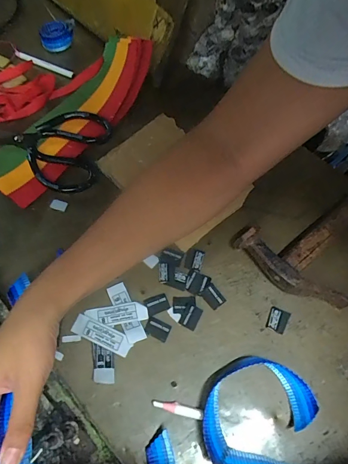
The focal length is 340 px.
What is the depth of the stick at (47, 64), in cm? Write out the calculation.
Edge pixels: (14, 53), (73, 75)
True size across the view ≈ 9.8 cm
Apparent size = √((73 - 14)² + (75 - 53)²) = 63 px
Depth = focal length · true size / apparent size = 340 · 9.8 / 63 = 52.9 cm
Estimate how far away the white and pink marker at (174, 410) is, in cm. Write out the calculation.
Edge pixels: (152, 400), (202, 416)
True size across the view ≈ 4.9 cm
Apparent size = √((202 - 152)² + (416 - 400)²) = 52 px
Depth = focal length · true size / apparent size = 340 · 4.9 / 52 = 32.0 cm
